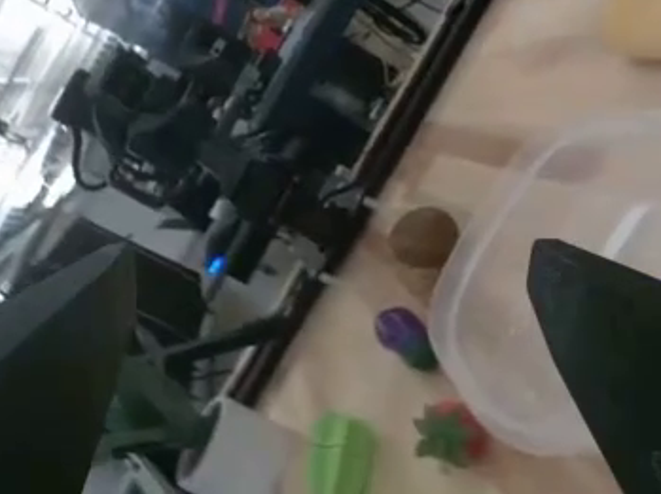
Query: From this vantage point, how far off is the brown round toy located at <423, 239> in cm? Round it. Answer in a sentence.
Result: Looking through the camera, the brown round toy located at <423, 239> is about 51 cm away.
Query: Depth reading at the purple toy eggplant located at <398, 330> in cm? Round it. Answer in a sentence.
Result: In this image, the depth of the purple toy eggplant located at <398, 330> is roughly 47 cm.
